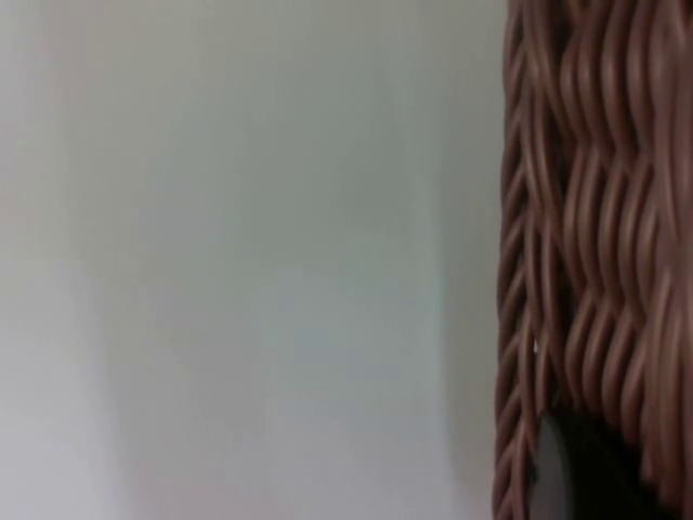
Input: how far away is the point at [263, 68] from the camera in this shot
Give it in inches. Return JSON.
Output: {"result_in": 8.4}
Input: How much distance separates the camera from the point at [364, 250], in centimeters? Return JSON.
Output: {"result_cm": 23.2}
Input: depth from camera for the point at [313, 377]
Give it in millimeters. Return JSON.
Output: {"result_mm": 233}
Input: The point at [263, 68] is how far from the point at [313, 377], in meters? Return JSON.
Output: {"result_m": 0.105}
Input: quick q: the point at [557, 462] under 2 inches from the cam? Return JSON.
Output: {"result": false}
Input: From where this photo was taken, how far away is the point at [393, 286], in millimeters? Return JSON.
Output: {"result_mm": 237}
